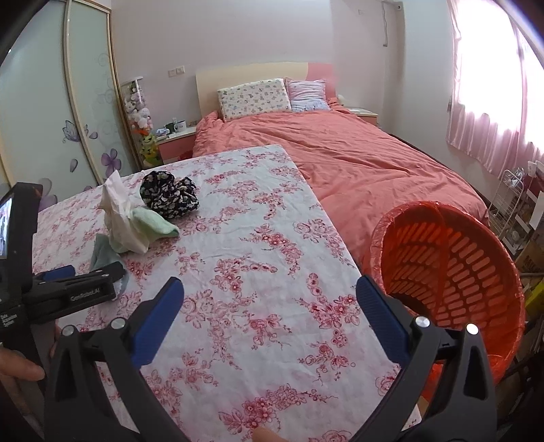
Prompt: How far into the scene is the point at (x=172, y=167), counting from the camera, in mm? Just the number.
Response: 405

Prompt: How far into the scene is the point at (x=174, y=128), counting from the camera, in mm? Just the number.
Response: 1835

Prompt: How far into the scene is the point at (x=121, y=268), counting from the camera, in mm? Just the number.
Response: 180

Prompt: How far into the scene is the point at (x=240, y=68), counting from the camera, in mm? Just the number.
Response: 1690

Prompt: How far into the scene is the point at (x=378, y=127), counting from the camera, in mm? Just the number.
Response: 2512

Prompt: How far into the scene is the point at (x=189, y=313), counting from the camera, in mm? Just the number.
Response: 159

